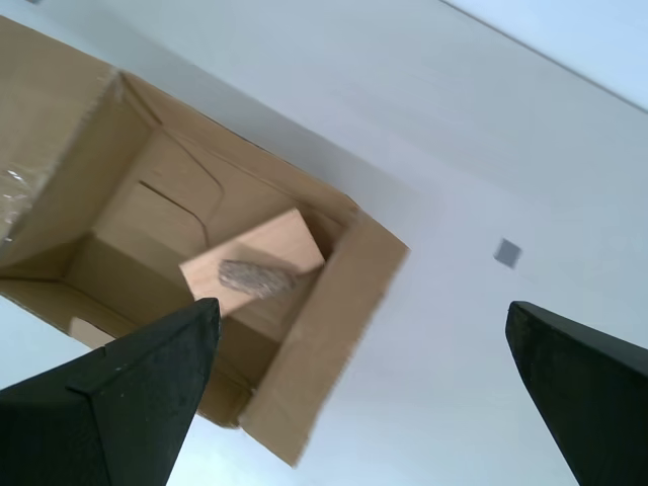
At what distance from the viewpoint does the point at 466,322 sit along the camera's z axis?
430 millimetres

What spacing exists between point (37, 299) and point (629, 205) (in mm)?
614

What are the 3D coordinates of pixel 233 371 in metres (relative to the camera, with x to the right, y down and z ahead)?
(-0.099, 0.128, 0.401)

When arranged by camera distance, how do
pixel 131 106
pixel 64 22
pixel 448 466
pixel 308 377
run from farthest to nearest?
pixel 64 22 → pixel 448 466 → pixel 131 106 → pixel 308 377

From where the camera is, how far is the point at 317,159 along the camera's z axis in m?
0.440

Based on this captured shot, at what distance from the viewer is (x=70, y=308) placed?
1.128ft

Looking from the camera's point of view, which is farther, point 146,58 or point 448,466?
point 146,58

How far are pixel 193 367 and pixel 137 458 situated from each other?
23mm

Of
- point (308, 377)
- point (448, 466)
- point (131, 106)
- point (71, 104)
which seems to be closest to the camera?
point (308, 377)

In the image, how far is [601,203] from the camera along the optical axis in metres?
0.454

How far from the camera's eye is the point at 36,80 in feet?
0.983

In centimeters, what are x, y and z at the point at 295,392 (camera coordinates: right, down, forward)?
(-2.4, 9.8, 26.3)

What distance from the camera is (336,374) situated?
0.241 metres

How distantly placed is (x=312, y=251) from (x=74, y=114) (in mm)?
229

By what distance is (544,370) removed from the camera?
90 millimetres

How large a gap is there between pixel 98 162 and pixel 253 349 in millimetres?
232

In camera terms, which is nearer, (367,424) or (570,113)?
(367,424)

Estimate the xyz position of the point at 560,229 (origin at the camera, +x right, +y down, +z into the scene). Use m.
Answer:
(0.263, -0.018, 0.448)

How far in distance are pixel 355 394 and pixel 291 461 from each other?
0.623 ft

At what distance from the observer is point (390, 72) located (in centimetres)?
45.7

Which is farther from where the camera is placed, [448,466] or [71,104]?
[448,466]

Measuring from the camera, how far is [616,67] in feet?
1.443

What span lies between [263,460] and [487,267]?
314mm
